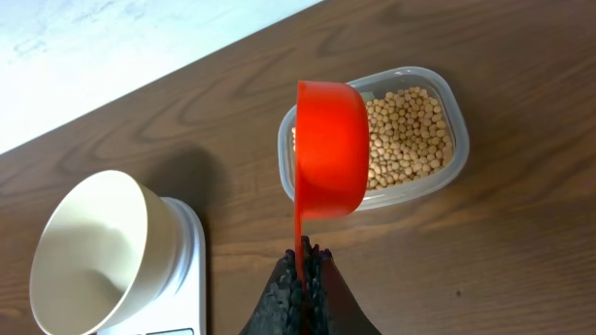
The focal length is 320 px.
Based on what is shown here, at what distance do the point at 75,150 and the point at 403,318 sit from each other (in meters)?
0.606

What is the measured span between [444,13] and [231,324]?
428mm

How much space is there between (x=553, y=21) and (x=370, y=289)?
1.066 feet

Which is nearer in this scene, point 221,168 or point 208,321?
point 208,321

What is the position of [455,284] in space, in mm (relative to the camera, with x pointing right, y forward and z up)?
(135, 268, -101)

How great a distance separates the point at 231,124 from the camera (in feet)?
1.440

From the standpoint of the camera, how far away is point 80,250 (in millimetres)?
375

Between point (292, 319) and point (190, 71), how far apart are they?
1.709 feet

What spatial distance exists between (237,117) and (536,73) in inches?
13.57

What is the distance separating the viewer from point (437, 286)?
0.897 feet

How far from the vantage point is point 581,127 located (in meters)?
0.275

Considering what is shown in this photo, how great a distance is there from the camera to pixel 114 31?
1.475ft

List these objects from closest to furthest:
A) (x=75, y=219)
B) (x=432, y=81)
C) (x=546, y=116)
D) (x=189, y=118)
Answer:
(x=432, y=81)
(x=546, y=116)
(x=75, y=219)
(x=189, y=118)

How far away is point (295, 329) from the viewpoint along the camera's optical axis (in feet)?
0.204

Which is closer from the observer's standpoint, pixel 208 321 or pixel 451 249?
pixel 451 249

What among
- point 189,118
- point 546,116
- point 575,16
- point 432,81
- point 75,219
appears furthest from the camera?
point 189,118

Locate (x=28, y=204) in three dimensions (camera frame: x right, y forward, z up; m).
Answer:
(-0.496, 0.571, -0.068)

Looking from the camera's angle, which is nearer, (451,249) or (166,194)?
(451,249)

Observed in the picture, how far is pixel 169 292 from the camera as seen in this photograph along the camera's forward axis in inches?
13.52

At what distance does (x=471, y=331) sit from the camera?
9.94 inches

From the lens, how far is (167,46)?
48.7cm

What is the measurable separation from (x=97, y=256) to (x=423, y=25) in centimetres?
48.6

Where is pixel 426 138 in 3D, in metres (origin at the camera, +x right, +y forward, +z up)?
(0.109, 0.267, 0.025)
